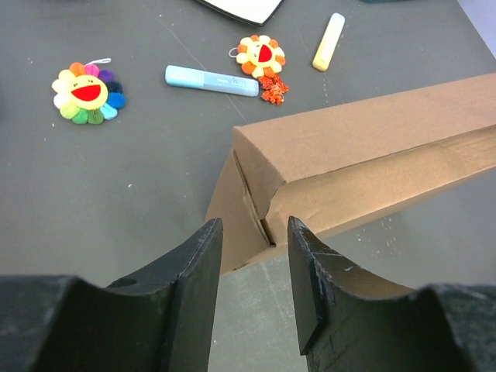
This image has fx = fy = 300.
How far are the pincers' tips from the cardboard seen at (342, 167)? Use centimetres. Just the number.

5.2

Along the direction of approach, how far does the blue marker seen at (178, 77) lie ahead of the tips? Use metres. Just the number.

0.256

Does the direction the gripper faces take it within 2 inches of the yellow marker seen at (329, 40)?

no

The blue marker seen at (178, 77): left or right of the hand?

left

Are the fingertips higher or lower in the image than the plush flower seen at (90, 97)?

lower

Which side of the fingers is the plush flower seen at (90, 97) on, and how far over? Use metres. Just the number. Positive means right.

-0.181

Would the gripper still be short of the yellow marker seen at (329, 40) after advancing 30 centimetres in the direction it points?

yes

